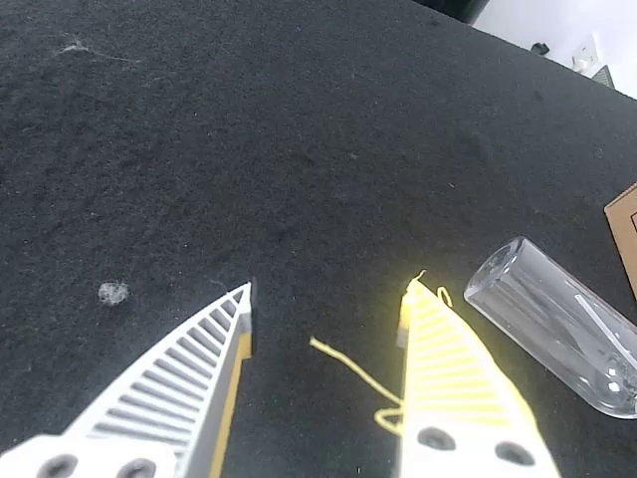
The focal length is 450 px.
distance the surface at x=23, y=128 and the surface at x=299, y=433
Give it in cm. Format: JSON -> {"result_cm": 18.8}
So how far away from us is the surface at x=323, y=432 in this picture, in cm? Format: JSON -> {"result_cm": 18.5}
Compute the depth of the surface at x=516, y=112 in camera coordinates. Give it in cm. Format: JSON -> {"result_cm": 34.3}
